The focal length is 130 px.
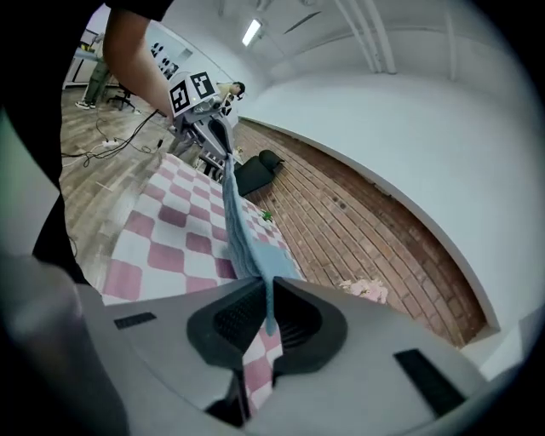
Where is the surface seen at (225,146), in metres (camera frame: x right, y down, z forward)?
(-0.113, -0.159, 0.268)

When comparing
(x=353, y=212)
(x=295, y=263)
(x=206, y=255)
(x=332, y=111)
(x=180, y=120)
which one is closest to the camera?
(x=180, y=120)

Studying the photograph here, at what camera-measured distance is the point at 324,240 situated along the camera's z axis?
73.5 cm

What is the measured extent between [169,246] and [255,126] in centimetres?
279.4

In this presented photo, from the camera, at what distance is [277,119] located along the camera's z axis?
1506 millimetres

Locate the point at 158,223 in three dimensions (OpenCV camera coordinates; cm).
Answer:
(-30.0, 2.2, 26.9)

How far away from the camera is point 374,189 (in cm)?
65.1

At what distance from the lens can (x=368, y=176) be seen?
638 mm

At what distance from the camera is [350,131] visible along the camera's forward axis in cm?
73.6

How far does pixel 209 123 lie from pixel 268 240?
23.65 inches

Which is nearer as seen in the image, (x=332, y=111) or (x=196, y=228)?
(x=196, y=228)

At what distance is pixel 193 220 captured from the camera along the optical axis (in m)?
0.381

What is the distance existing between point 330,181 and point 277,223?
0.511 m

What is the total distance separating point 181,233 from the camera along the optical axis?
31.2 cm

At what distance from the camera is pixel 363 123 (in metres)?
0.688

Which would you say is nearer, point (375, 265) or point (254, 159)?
point (375, 265)

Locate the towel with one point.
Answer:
(242, 234)

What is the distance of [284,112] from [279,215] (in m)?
1.463
